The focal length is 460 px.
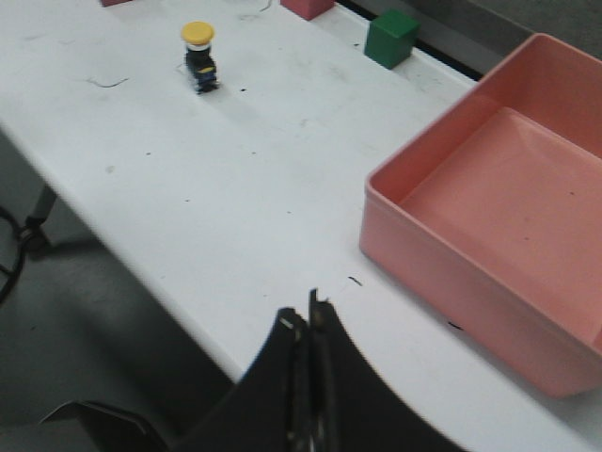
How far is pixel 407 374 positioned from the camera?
15.66 inches

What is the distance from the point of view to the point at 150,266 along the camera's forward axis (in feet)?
1.454

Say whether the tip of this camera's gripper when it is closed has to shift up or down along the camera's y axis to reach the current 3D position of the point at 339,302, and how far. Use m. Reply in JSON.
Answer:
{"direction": "down", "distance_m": 0.050}

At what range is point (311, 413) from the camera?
99mm

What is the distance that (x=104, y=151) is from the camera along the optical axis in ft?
1.703

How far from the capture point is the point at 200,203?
19.22 inches

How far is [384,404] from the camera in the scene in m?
0.071

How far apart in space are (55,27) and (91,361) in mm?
780

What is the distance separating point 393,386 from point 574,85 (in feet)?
1.281

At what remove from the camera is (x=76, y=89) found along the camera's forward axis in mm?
572

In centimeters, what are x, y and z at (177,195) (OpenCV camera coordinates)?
(-12.8, -2.1, 49.2)

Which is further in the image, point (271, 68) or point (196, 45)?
point (271, 68)

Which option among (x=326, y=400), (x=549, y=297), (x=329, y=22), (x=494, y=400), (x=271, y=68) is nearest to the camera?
(x=326, y=400)

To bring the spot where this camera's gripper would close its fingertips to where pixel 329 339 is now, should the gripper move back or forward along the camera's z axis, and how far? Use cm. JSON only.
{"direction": "back", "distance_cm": 2.4}

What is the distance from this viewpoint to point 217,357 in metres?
0.403

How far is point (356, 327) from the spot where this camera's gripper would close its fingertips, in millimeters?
316

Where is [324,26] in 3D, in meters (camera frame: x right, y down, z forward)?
(0.039, -0.273, 0.677)

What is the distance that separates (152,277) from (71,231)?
1002 millimetres

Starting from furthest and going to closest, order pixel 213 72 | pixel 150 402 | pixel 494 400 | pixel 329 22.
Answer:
pixel 150 402 → pixel 329 22 → pixel 213 72 → pixel 494 400

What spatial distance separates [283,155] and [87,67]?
0.940 ft

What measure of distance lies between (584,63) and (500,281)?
1.023 feet

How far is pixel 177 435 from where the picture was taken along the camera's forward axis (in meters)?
1.026

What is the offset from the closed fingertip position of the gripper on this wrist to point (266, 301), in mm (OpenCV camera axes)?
(-32, 49, 314)

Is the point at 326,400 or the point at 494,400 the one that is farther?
the point at 494,400

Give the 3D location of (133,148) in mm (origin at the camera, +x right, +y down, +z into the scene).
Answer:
(-186, -75, 525)

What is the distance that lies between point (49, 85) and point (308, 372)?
60.0cm

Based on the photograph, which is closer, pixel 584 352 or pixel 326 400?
pixel 326 400
